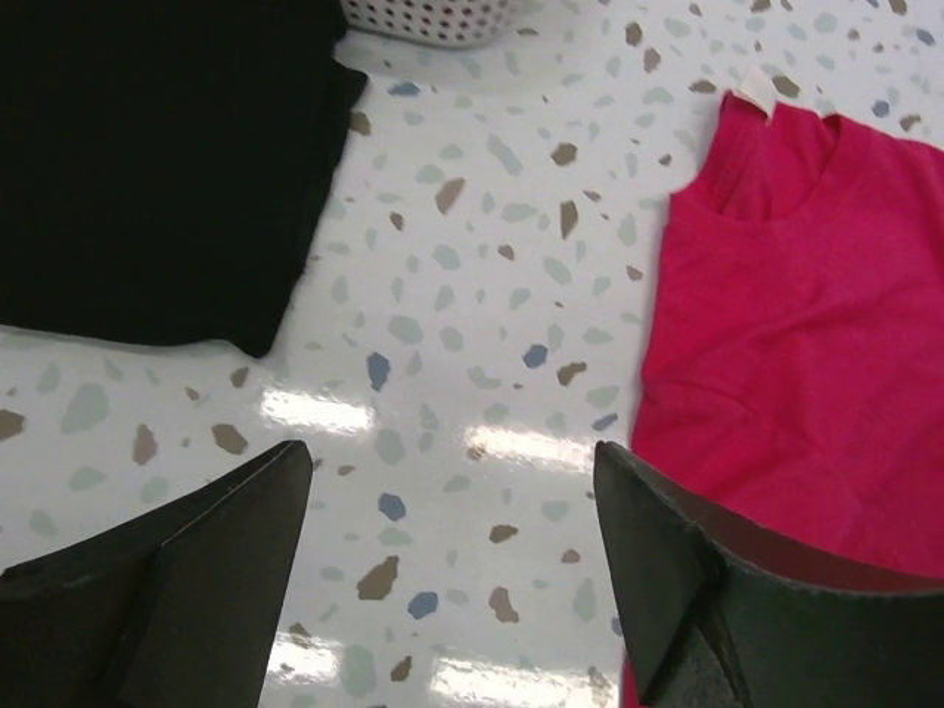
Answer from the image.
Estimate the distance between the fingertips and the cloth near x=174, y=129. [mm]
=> about 280 mm
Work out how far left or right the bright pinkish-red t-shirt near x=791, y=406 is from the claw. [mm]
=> 186 mm right
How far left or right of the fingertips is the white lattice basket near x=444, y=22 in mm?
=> 12 mm left
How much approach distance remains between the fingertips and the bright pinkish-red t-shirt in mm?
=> about 115 mm
